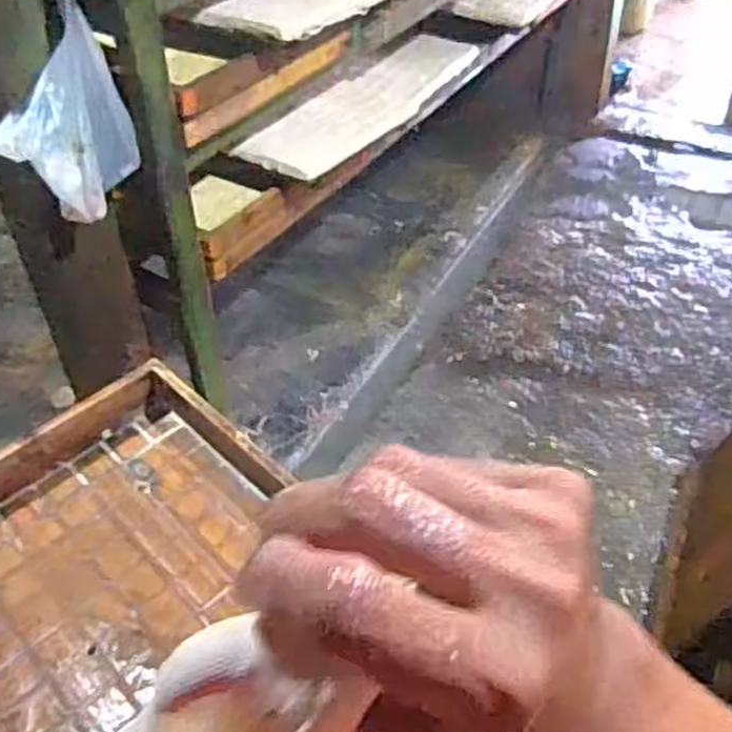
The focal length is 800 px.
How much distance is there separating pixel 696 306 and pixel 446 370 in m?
0.813

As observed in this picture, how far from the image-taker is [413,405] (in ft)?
7.105

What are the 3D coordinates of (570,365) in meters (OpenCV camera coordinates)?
(0.584, -0.005, 2.271)

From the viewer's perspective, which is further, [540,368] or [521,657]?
[540,368]

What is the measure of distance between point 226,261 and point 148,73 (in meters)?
0.460

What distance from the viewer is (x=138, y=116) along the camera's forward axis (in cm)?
143.7

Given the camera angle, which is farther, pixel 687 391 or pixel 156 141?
pixel 687 391

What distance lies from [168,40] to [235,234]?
42.6 cm

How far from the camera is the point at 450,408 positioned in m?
2.157

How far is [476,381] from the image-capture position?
2.245 meters

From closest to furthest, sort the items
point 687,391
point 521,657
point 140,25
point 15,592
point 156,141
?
point 521,657 → point 15,592 → point 140,25 → point 156,141 → point 687,391

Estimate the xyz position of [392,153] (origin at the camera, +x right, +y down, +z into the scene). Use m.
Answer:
(0.096, -0.749, 2.736)

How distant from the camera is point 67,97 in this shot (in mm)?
1337

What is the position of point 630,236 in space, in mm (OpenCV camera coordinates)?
(922, -454, 2727)

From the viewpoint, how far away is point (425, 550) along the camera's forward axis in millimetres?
203

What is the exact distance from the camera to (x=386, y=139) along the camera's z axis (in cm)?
205.3

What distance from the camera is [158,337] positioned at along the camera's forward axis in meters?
1.789

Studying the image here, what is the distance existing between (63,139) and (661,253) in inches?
78.01

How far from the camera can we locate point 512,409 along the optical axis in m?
2.151

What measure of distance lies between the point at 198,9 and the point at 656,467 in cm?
146.0

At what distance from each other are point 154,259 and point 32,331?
2.946 ft

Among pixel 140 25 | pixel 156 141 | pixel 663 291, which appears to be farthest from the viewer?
pixel 663 291

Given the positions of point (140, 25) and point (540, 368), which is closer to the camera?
point (140, 25)
